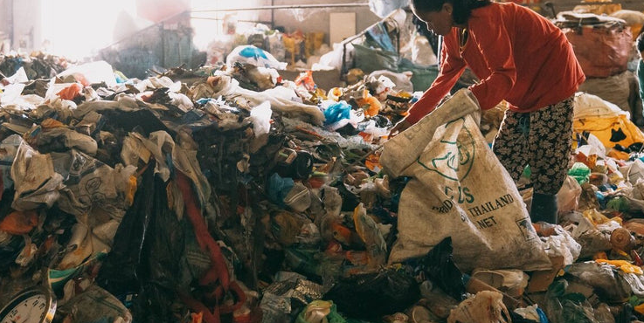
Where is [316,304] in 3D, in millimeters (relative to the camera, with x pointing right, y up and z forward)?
(-18, -533, 3151)

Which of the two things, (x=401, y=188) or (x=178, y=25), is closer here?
(x=401, y=188)

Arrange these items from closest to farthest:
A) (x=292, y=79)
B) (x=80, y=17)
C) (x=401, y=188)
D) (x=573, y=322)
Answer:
(x=573, y=322)
(x=401, y=188)
(x=292, y=79)
(x=80, y=17)

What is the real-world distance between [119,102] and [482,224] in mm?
1714

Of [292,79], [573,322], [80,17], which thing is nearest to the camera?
[573,322]

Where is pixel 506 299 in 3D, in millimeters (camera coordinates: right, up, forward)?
(735, -550, 3311)

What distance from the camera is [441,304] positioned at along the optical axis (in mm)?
3301

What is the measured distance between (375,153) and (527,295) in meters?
1.34

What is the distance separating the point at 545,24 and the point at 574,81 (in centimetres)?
32

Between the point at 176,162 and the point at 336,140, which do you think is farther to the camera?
the point at 336,140

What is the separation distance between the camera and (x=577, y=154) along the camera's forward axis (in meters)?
5.63

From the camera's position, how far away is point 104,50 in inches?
413

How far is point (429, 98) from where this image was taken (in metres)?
3.81

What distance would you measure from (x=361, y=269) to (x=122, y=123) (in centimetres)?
126

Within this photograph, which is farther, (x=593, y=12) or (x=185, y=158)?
(x=593, y=12)

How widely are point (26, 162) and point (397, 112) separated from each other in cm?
349

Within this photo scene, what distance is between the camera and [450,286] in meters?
3.34

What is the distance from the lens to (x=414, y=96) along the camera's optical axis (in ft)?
22.3

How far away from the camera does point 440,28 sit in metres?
3.48

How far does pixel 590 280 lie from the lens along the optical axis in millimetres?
3553

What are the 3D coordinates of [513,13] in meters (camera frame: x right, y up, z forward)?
(0.86, 0.66, 3.65)

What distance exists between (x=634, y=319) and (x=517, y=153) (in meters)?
1.11

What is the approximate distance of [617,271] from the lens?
142 inches
